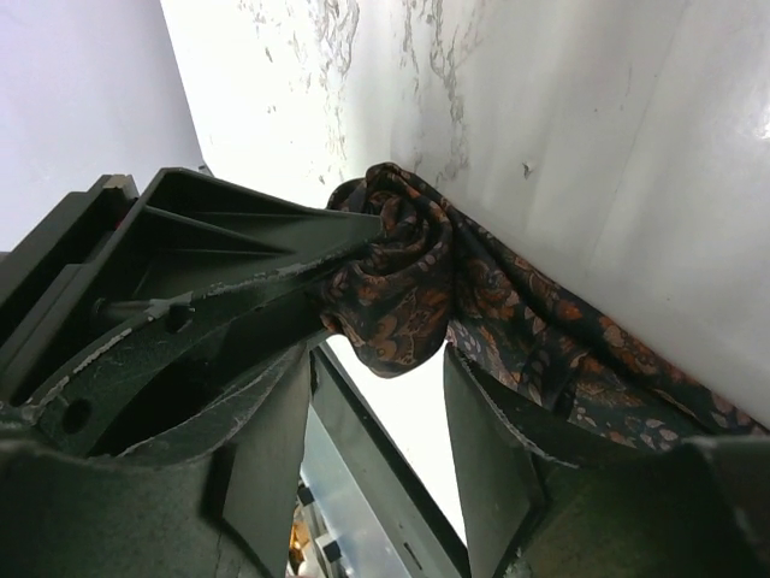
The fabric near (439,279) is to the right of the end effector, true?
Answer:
Yes.
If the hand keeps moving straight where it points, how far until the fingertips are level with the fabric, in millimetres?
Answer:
23 millimeters.
